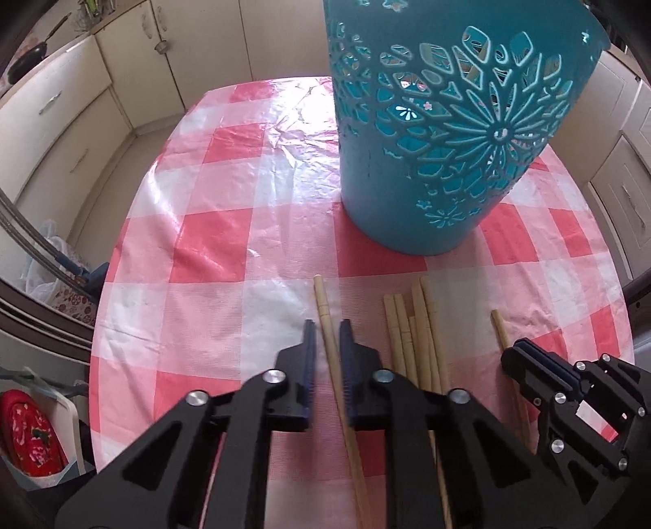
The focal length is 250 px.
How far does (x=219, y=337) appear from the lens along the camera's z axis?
12.7 centimetres

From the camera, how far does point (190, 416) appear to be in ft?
0.188

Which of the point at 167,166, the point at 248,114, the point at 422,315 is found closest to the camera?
the point at 422,315

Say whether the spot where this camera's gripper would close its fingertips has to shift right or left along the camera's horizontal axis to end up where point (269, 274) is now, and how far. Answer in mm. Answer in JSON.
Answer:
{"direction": "left", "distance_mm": 31}

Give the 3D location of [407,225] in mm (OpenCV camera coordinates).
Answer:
(44, -21, 125)

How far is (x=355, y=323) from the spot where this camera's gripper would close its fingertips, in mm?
18

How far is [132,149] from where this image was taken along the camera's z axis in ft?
3.073

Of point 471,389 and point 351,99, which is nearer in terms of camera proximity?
point 351,99

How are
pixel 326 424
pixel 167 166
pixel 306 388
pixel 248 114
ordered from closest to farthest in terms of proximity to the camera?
pixel 306 388
pixel 326 424
pixel 167 166
pixel 248 114

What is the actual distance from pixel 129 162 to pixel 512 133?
1.391 metres

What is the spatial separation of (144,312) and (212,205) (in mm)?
91

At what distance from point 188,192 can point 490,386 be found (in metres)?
0.252

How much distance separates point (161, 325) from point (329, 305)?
0.105 m

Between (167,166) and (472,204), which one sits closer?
(472,204)

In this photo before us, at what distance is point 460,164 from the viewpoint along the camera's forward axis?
7.7cm

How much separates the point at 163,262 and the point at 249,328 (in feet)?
0.264

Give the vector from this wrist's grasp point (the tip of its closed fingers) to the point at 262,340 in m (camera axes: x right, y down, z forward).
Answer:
(-0.033, 0.006, -0.004)

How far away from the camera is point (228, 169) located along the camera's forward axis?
18.7 centimetres

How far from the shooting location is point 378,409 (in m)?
0.069

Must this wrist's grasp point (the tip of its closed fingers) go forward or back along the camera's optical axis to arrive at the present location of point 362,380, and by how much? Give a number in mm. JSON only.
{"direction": "back", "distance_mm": 49}

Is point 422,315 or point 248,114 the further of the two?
point 248,114

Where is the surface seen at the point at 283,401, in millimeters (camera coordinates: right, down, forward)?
(-13, 44, 72)

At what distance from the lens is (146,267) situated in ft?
0.478

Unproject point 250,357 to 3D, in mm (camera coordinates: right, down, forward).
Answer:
(-39, 49, 123)

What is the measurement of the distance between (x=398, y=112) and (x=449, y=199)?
45 millimetres

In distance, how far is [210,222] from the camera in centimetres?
16.2

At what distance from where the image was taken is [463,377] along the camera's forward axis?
0.114 meters
